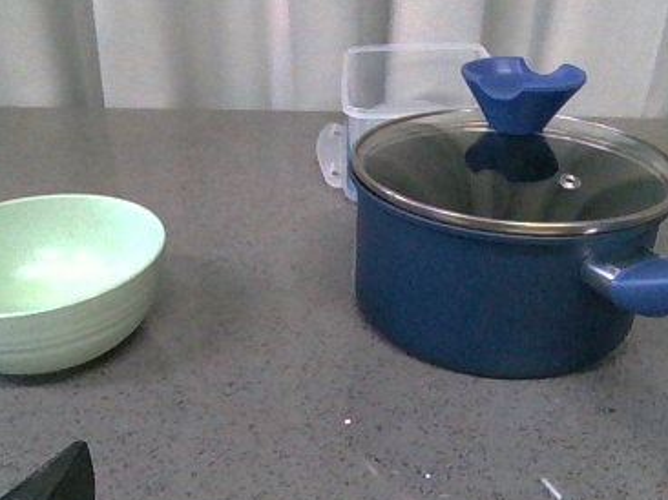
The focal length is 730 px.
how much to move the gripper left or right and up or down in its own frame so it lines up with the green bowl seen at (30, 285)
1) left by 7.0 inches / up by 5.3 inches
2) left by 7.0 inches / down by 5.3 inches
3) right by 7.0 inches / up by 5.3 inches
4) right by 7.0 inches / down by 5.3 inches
2
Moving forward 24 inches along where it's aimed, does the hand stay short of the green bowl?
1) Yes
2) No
2
